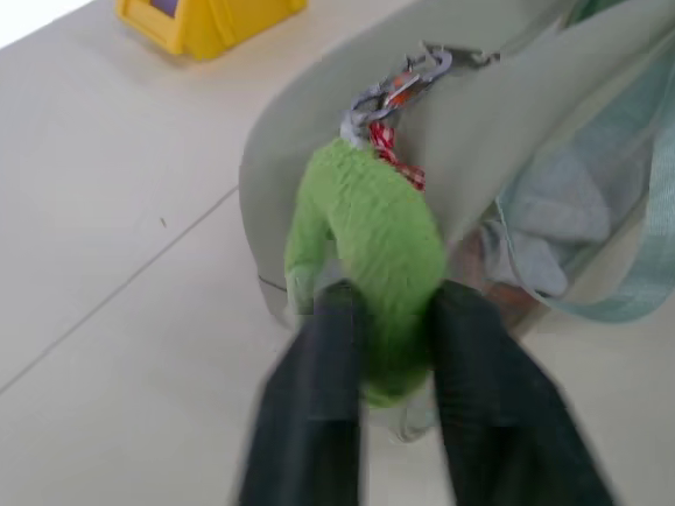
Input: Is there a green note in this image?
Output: nope
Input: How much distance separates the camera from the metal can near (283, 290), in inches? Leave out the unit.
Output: not in the image
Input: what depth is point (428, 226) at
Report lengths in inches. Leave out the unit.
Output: 3.6
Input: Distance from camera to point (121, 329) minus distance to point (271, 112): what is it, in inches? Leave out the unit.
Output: 5.1
